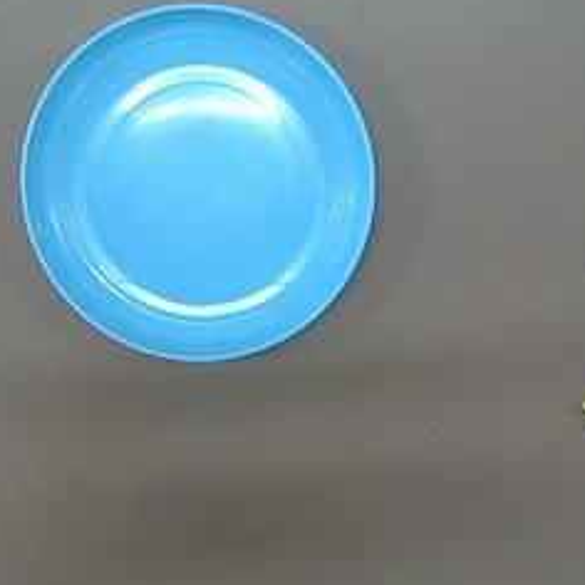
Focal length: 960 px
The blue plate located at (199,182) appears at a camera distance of 55.4cm.
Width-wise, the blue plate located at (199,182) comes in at 19.8cm.
